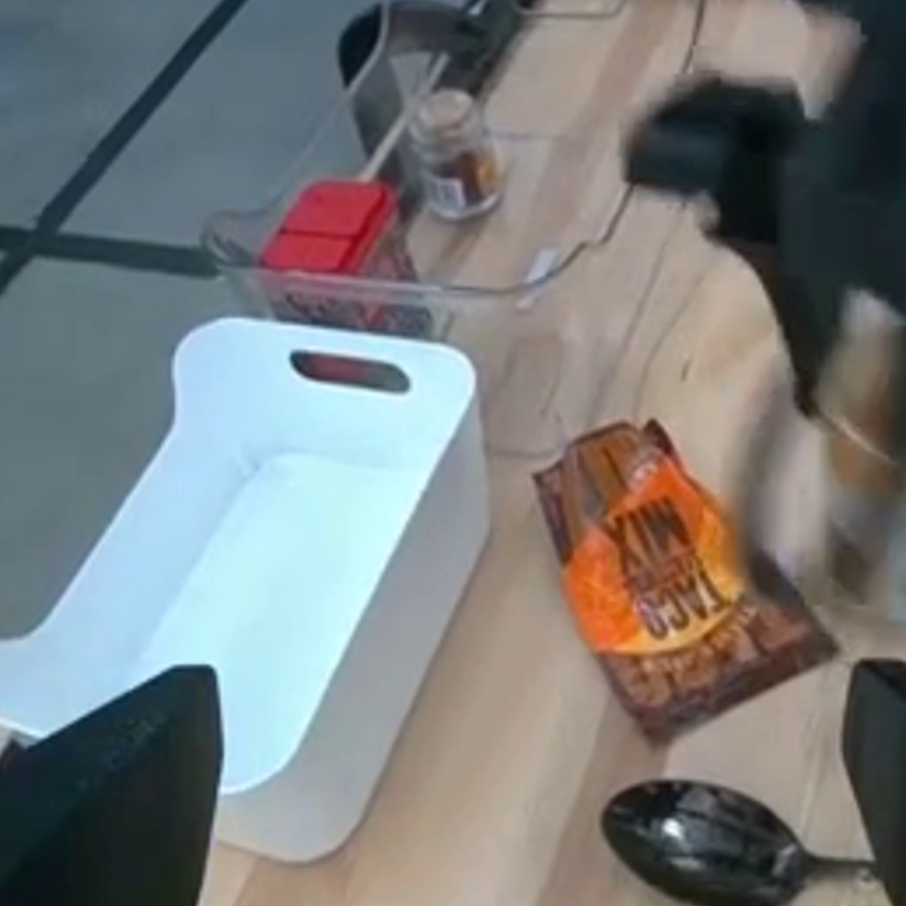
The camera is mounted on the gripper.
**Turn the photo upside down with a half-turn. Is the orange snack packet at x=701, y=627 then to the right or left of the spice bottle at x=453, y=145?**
Left

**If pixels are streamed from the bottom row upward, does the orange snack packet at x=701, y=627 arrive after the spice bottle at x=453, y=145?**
No

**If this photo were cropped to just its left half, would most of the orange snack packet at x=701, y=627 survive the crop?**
No

